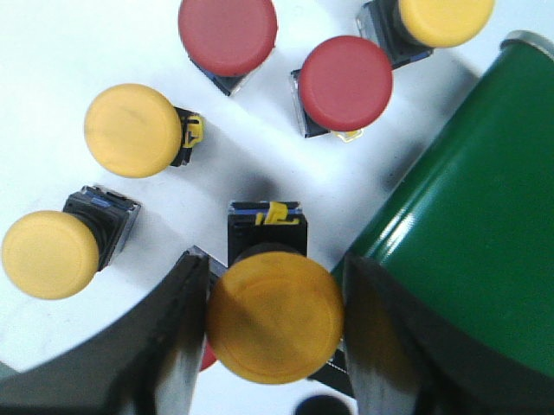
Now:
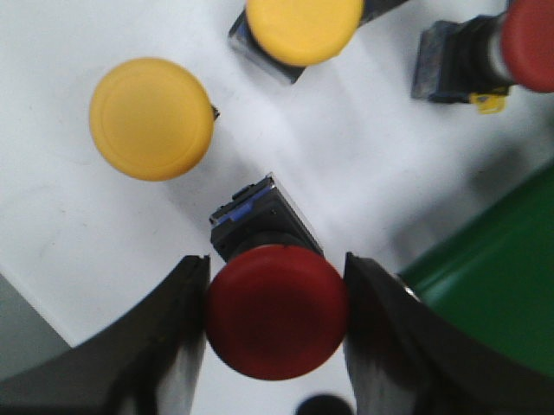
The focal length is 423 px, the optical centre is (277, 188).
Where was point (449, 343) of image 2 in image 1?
on the gripper
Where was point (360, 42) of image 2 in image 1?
[240, 106]
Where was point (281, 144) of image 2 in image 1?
[205, 210]
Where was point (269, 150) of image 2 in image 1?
[196, 218]
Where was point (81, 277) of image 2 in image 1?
hidden
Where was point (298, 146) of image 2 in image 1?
[219, 207]
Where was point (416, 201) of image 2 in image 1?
[340, 218]
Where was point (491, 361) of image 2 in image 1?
on the gripper
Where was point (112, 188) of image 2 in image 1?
hidden
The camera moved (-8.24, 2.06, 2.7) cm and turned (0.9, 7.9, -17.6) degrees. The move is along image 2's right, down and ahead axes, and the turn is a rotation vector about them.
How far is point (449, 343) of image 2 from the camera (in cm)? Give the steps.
Match in image 1: it moves with the camera, so can't triangulate
Depth ~ 7.7 cm
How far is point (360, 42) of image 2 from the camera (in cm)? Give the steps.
Match in image 1: (240, 106)
Lens distortion: small
With the camera's turn undone = (240, 106) rotated by (-0.9, -7.9, 17.6) degrees = (207, 95)
Disparity in x = 207 - 360 = -153 px
Pixels from centre = 207 - 277 = -70 px
Depth = (focal length * move right - pixels from centre * move ahead) / disparity = (423 * (-8.24) - (-70) * 2.7) / (-153) = (-3485.52 - (-189)) / (-153) = -3296.52 / (-153) = 21.5 cm
